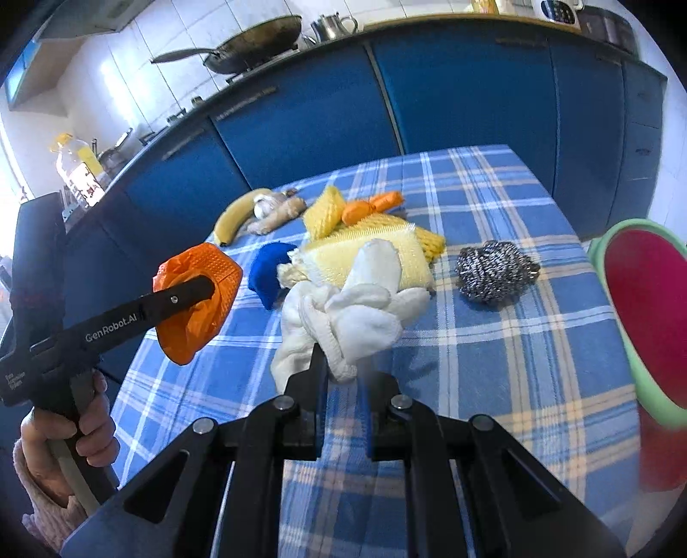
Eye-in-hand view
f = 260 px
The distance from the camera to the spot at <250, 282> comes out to 24.9 cm.
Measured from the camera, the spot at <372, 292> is 11.1 cm away.
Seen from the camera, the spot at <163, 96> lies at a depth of 73.5 cm.
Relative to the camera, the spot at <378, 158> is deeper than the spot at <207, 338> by 38.6 cm.
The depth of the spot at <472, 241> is 22.2 cm.
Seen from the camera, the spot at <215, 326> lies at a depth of 17.7 cm.
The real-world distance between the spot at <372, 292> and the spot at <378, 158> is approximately 53.9 cm.
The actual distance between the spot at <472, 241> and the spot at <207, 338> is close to 23.8 cm.
